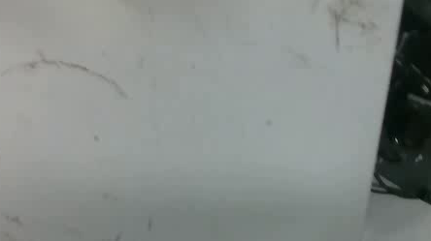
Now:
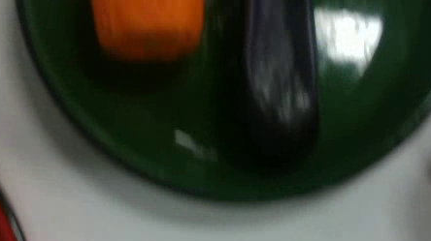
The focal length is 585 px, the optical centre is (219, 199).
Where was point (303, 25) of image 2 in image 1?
out of view
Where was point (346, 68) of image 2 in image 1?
out of view
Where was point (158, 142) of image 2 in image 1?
out of view
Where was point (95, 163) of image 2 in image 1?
out of view
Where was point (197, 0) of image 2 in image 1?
out of view
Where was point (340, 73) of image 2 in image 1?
out of view
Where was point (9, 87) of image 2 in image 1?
out of view
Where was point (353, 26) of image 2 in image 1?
out of view
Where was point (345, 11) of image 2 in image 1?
out of view
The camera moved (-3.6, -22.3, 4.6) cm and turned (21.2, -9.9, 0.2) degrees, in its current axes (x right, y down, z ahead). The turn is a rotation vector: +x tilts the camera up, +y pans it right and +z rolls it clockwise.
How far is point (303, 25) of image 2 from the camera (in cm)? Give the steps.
Match in image 1: out of view, so can't triangulate
Depth by eye ≈ 27.1 cm
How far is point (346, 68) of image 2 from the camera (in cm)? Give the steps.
Match in image 1: out of view, so can't triangulate
Depth by eye ≈ 31.0 cm
